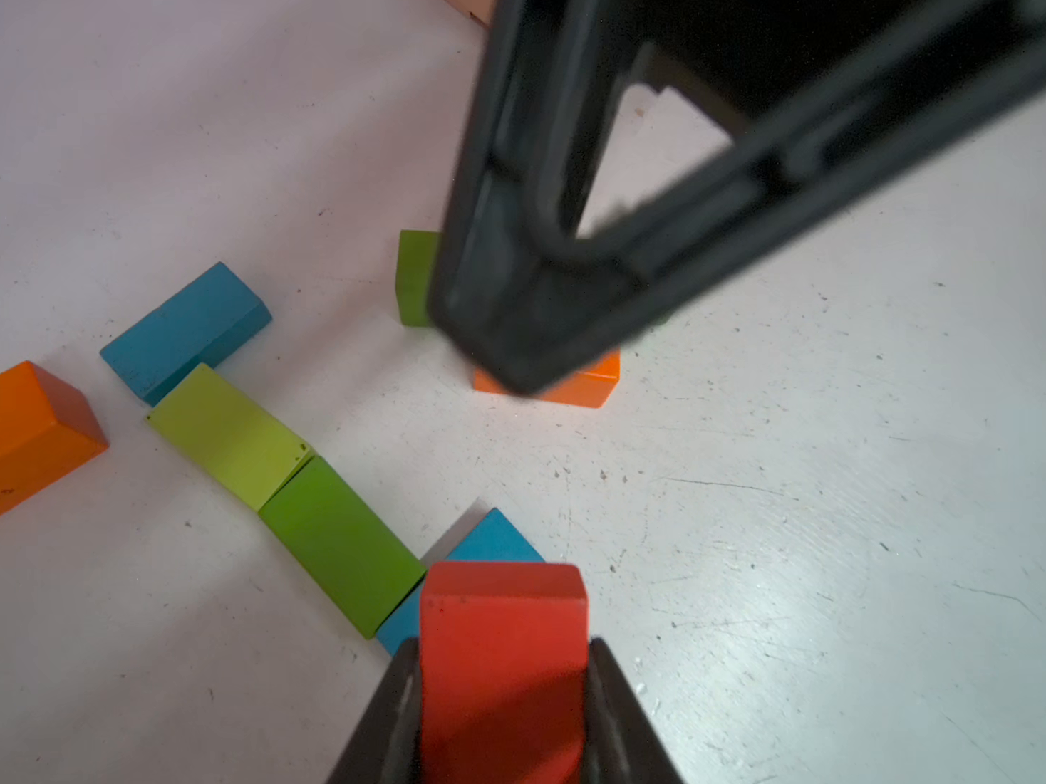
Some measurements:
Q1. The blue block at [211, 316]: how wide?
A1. 3.2 cm

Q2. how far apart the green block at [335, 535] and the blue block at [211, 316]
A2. 10.5 cm

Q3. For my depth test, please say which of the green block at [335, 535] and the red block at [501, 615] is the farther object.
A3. the green block

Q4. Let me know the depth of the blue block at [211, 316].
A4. 20.3 cm

